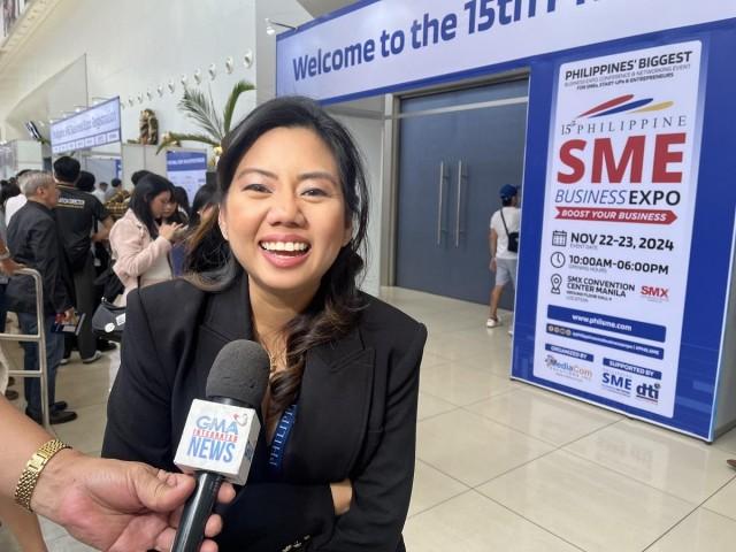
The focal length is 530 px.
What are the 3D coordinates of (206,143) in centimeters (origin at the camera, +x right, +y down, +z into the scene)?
(-230, -189, 755)

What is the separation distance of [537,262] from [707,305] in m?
1.07

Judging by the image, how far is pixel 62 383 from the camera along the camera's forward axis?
3.76 meters

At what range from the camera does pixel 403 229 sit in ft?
26.4

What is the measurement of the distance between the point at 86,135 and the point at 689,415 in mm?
9974

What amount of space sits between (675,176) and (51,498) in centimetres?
319

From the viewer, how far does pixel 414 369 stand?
3.57 feet

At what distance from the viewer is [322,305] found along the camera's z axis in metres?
1.14

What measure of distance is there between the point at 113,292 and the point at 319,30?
3346 mm

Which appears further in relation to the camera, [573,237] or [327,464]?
[573,237]

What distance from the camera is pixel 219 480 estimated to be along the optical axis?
0.62 m

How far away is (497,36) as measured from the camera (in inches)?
141

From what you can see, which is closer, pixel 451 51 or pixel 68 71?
pixel 451 51

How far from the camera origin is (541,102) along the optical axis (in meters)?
3.55

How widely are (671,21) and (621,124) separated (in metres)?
0.58

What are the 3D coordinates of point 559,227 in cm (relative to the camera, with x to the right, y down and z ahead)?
(127, -32, 351)

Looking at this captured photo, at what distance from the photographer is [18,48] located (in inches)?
752

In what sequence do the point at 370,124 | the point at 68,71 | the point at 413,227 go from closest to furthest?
the point at 370,124, the point at 413,227, the point at 68,71

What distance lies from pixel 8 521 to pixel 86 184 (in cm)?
425

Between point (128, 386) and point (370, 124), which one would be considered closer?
point (128, 386)

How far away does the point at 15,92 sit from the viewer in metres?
21.6

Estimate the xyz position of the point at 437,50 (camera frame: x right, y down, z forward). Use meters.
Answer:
(0.53, -1.71, 4.00)

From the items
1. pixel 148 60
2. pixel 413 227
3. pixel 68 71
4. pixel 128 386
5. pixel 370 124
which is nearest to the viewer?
pixel 128 386
